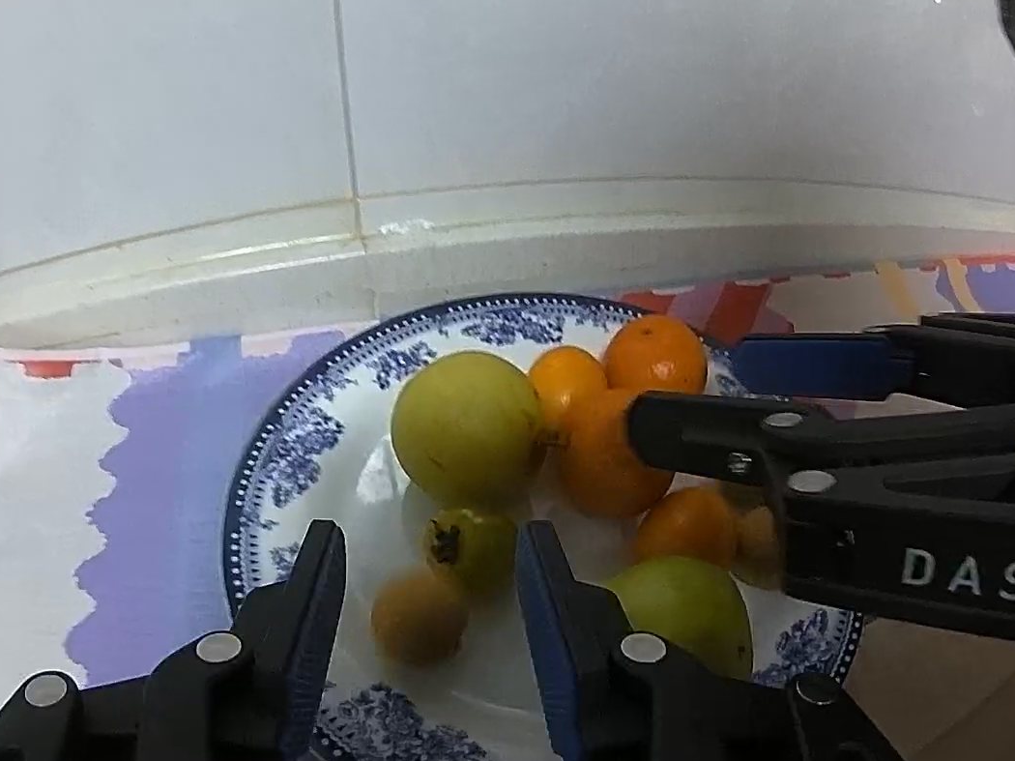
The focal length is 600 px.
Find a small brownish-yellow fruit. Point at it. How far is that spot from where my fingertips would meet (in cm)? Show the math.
Where the fingertips would meet: at (429, 540), depth ≈ 13.1 cm
Small brownish-yellow fruit: at (418, 608), depth ≈ 15.1 cm
Forward = object depth − fingertip depth = 15.1 − 13.1 = 2.0 cm
Right of the fingertips ≈ -0.3 cm
Down from the fingertips ≈ 2.5 cm
Total distance = √(forward² + right² + down²) = √(2.0² + (-0.3)² + 2.5²) = 3.2 cm
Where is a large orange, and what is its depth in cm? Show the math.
Position in the image: (606, 482)
Edges: (580, 398), (633, 515)
Size in pixels = √((633 − 580)² + (515 − 398)²) = 128 px
Physical size ≈ 3.9 cm
Distance = focal length × physical size / size in pixels = 600 × 3.9 / 128 = 18.3 cm
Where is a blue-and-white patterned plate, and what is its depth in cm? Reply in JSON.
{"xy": [449, 744], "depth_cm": 13.1}
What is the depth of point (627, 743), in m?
0.07
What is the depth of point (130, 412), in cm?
23.5
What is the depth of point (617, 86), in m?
0.23
